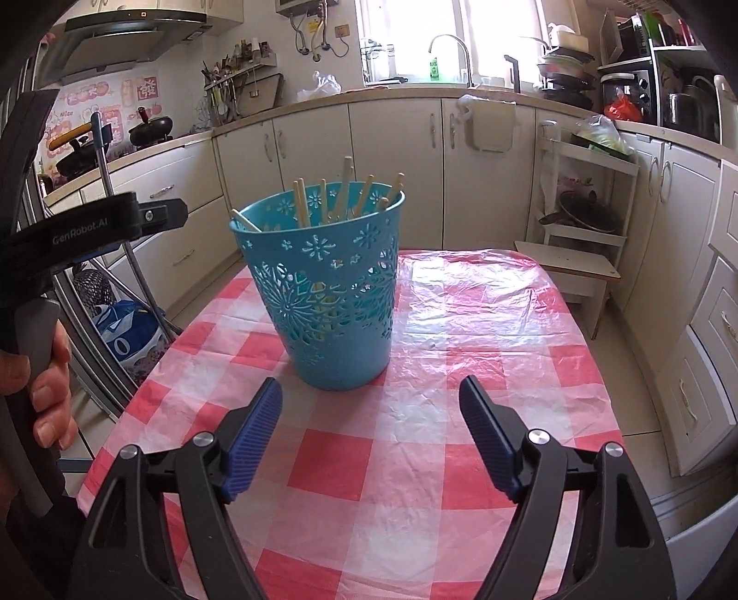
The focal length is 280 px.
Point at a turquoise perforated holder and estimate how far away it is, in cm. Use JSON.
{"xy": [323, 286], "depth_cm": 18.1}
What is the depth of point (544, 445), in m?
0.064
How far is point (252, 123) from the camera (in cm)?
104.4
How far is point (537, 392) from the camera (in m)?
0.221
